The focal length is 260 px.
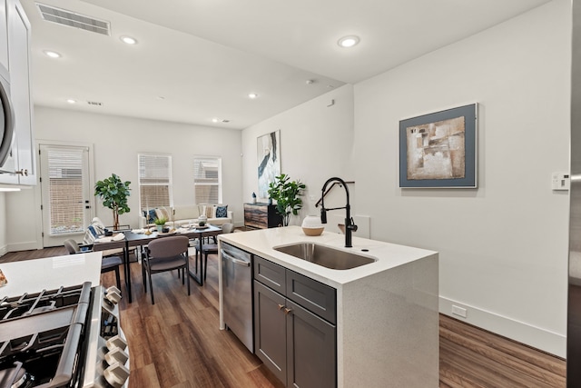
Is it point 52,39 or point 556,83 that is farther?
point 52,39

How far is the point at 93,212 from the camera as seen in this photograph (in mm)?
6156

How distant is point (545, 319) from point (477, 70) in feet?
7.31

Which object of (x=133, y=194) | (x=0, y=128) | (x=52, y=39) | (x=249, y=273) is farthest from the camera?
(x=133, y=194)

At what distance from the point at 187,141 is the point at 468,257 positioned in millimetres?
6896

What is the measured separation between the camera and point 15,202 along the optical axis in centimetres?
543

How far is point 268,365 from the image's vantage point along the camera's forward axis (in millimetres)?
1821

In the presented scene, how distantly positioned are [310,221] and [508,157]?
5.99 feet

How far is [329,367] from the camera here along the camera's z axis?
50.9 inches

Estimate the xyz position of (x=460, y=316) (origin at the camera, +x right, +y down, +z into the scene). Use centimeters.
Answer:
(172, 124, 264)

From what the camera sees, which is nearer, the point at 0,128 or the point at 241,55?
the point at 0,128

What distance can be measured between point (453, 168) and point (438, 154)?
0.21m

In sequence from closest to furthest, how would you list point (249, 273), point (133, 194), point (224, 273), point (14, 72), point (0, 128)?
point (0, 128) → point (14, 72) → point (249, 273) → point (224, 273) → point (133, 194)

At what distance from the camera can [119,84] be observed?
4.34 metres

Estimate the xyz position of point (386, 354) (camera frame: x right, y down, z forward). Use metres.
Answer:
(0.51, 0.86, 1.41)

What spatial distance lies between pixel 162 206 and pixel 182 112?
2.55 meters

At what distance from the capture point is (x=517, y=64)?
2.22 m

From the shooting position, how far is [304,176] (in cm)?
559

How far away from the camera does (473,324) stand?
255cm

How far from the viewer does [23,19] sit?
4.51ft

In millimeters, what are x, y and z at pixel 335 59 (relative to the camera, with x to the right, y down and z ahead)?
(503, -1505, 2936)

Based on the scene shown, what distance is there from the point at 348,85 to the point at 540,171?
123 inches

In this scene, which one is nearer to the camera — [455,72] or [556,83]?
[556,83]
